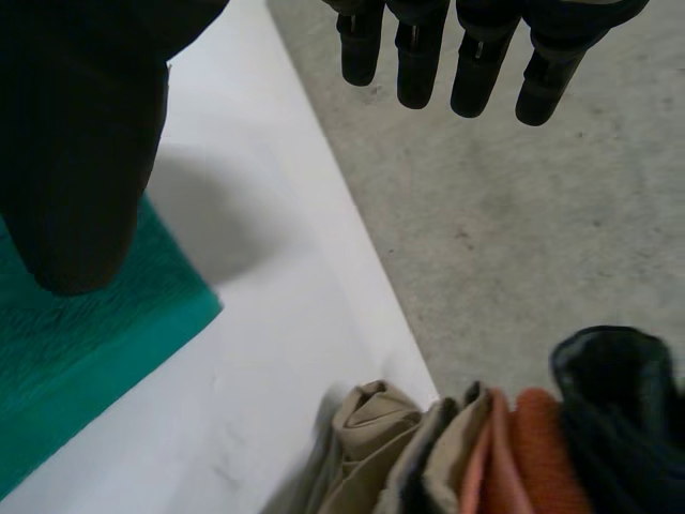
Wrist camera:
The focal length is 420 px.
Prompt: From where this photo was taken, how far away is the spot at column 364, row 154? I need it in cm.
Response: Approximately 52.3 centimeters.

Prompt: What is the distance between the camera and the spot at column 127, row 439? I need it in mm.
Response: 146 millimeters from the camera.

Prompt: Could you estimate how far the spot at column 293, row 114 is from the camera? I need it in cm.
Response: The spot at column 293, row 114 sits about 44.5 centimeters away.

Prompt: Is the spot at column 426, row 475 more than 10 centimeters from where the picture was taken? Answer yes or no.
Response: yes

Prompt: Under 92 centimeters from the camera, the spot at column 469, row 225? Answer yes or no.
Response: yes

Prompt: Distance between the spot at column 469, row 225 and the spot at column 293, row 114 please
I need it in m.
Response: approx 0.242 meters

